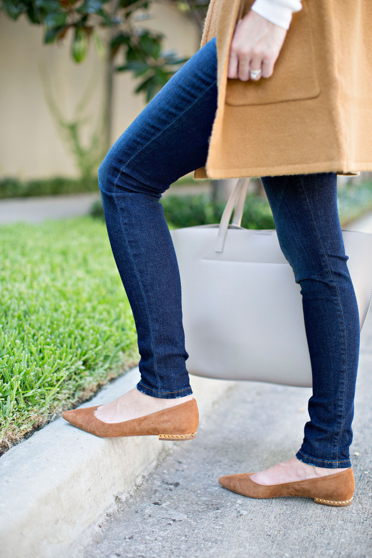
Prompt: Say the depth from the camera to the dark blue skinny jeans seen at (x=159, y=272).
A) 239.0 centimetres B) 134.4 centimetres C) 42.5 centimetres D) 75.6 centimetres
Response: B) 134.4 centimetres

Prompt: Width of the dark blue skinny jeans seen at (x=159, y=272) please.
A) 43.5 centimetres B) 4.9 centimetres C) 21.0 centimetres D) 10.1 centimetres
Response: A) 43.5 centimetres

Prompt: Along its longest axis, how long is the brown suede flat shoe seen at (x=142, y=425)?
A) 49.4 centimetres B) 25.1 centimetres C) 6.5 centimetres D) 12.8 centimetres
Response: B) 25.1 centimetres

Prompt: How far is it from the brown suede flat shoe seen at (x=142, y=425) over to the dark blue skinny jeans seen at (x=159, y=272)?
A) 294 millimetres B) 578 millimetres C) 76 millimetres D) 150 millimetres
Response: A) 294 millimetres

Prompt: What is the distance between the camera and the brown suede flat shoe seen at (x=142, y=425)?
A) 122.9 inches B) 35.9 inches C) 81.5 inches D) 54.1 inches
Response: D) 54.1 inches

